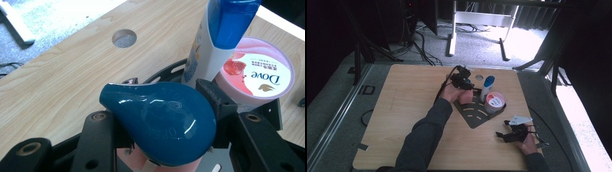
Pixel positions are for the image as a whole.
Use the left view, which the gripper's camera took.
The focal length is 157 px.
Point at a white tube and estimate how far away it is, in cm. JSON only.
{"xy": [211, 43], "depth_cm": 13.8}
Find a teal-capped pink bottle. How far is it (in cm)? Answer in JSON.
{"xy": [162, 118], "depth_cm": 7.2}
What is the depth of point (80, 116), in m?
0.246
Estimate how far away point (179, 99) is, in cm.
7.6
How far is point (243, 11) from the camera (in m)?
0.114
